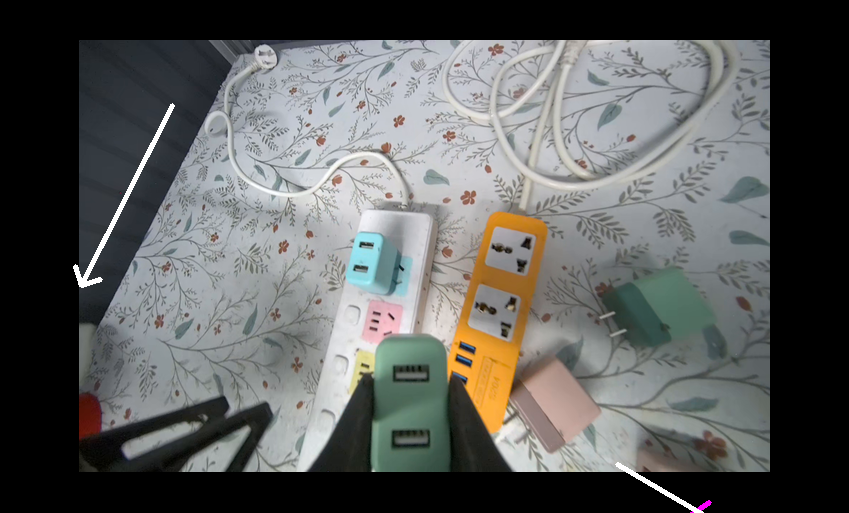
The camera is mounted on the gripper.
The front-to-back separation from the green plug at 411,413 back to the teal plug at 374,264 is 10.4 centimeters.
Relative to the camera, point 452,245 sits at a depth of 25.1 centimeters.
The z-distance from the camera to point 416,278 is 21.9 centimeters.
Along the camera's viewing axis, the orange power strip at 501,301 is 19.4 centimeters out.
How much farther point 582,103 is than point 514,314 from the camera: 6.7 centimeters.
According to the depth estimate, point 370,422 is 7.7 centimeters from the camera.
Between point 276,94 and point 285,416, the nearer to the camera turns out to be point 285,416.
